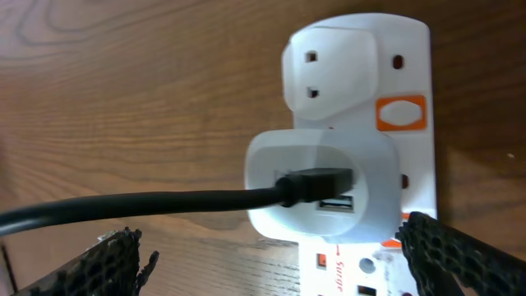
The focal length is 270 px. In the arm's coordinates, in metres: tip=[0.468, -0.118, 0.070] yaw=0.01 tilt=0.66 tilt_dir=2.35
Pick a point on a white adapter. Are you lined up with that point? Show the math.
White adapter: pixel (357, 58)
Spot straight below the gripper: (284, 229)
Gap right in the image ≈ 0.027 m
Gap up in the image ≈ 0.077 m
Image right, in the arm's axes = (cos(yaw), sin(yaw)) = (cos(0.01), sin(0.01)) = (1.000, 0.010)
Image up, in the arm's axes = (-sin(yaw), cos(yaw)) = (-0.010, 1.000)
Move = gap right × image right + gap up × image up = 0.027 × (1.000, 0.010) + 0.077 × (-0.010, 1.000) = (0.026, 0.077) m
Goal = tip + move = (0.468, -0.118) + (0.026, 0.077) = (0.494, -0.041) m
Length of the move = √(0.026² + 0.077²) = 0.081 m
Lined up (within 0.02 m)? 0.081 ≥ 0.02, so no
